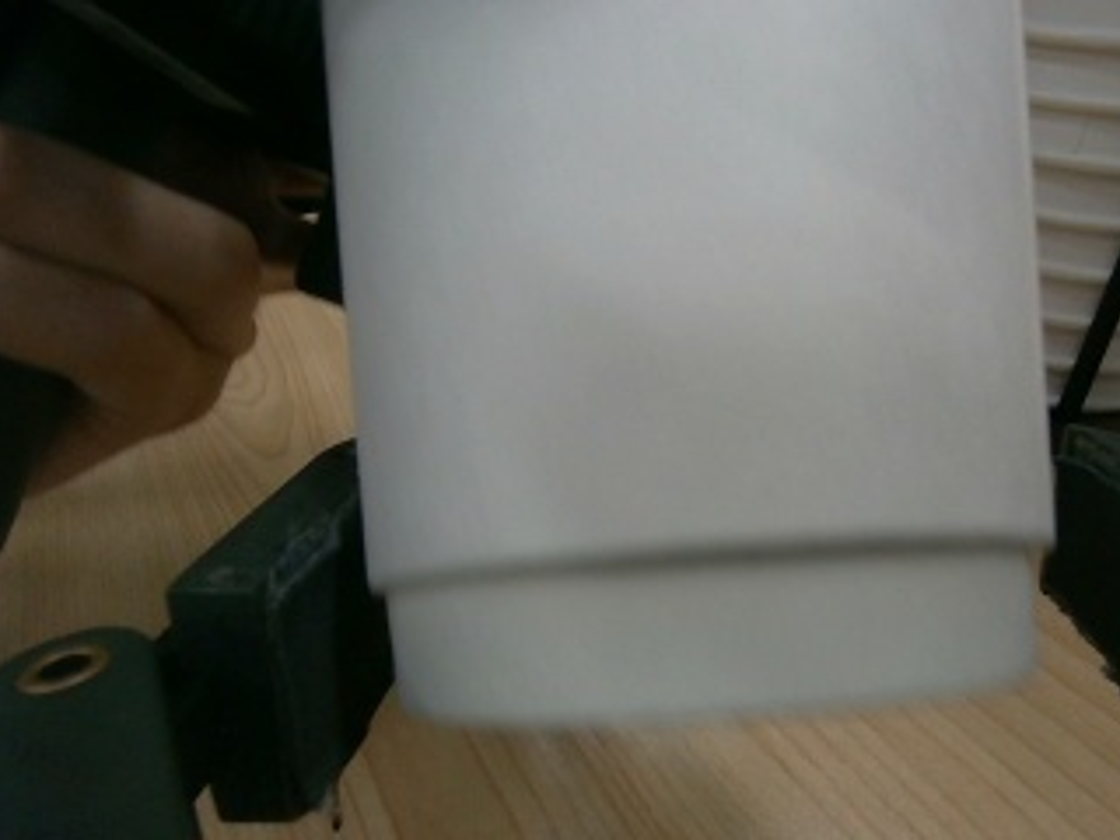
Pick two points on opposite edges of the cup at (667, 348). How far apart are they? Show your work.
True span ≈ 6.0 cm
Endpoints: (354, 370), (1038, 323)
Apparent span = √((1038 − 354)² + (370 − 323)²) = 686 px
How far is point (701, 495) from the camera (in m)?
0.056
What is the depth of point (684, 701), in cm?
5.6
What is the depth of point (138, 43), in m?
0.102
